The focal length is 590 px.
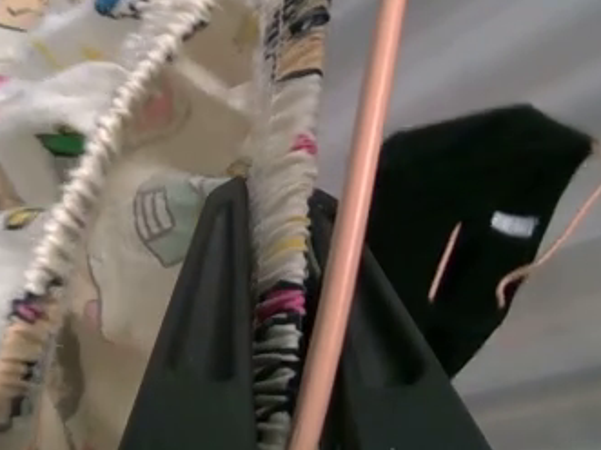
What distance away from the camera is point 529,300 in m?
1.100

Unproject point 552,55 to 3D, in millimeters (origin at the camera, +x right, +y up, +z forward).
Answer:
(439, 299, 1090)

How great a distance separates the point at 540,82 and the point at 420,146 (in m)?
0.548

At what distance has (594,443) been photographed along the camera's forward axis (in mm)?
1053

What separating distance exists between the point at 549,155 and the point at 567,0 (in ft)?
2.207

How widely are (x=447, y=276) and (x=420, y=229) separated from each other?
0.234ft

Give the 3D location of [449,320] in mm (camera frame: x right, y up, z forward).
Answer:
(108, -70, 453)

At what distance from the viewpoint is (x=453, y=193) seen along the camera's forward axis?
1.850 feet

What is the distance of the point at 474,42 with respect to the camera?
1165 millimetres

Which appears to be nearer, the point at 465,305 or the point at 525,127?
the point at 465,305

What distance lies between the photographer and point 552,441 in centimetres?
109.3

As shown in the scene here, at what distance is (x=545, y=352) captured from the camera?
1.106 metres

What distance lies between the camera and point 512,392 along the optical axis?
3.710 ft

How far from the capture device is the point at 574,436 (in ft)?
3.528

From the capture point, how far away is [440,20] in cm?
120.4

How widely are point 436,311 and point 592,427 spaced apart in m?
0.755

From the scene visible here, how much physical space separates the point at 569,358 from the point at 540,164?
26.64 inches

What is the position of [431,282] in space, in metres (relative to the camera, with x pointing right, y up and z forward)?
(0.104, -0.046, 0.494)

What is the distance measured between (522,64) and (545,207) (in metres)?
0.714
